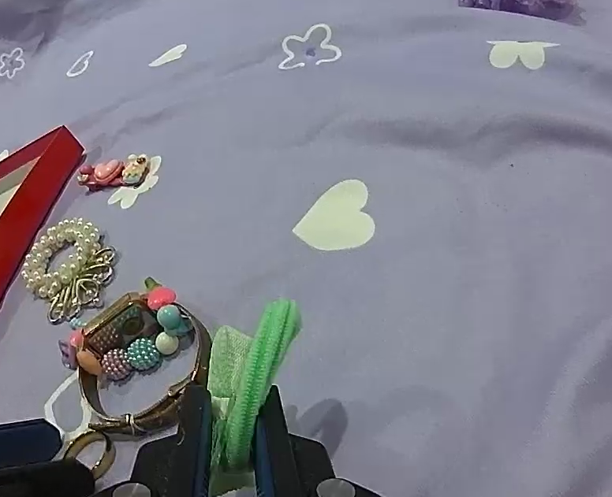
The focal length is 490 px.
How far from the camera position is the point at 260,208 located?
0.232 m

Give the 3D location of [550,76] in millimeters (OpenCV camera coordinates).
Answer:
(119, -82, 201)

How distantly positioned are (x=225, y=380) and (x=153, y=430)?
0.226 ft

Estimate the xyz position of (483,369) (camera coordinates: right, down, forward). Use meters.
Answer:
(0.055, 0.036, 0.139)

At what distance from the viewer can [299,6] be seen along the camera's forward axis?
35.6 centimetres

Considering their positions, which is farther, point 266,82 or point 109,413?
point 266,82

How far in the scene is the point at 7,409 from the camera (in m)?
0.198

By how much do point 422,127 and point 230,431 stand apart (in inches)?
6.57

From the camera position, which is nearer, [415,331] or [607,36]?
[415,331]

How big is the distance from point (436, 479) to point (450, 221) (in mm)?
101

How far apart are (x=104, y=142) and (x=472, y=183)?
0.277m

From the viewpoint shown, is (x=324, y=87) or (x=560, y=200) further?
(x=324, y=87)

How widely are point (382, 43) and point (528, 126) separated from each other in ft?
0.415

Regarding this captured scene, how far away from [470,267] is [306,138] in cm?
11.9

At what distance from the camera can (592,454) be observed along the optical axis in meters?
0.105

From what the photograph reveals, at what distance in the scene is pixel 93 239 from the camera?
0.855 ft

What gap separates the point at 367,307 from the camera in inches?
6.87

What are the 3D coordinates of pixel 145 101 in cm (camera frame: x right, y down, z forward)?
(-12.1, -11.5, 34.9)

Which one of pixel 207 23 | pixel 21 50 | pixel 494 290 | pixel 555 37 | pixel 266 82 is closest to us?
pixel 494 290

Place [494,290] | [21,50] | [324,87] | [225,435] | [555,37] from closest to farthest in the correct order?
[225,435], [494,290], [555,37], [324,87], [21,50]

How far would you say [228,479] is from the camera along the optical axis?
0.358 ft

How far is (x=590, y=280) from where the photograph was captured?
5.51 inches

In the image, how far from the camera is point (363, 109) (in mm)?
243
